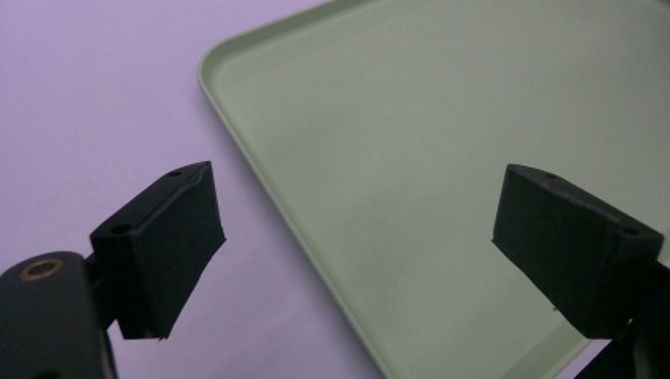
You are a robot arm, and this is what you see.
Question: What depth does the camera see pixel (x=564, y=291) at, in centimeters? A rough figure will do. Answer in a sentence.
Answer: Pixel (x=564, y=291) sits 8 centimeters from the camera.

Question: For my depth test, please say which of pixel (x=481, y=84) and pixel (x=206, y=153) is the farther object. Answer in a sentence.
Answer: Depth comparison of pixel (x=481, y=84) and pixel (x=206, y=153): the farther is pixel (x=481, y=84).

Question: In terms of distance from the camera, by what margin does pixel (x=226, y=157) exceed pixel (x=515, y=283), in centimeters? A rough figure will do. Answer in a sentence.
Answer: The distance from the camera to pixel (x=226, y=157) minus the distance to pixel (x=515, y=283) comes out to 3 centimeters.

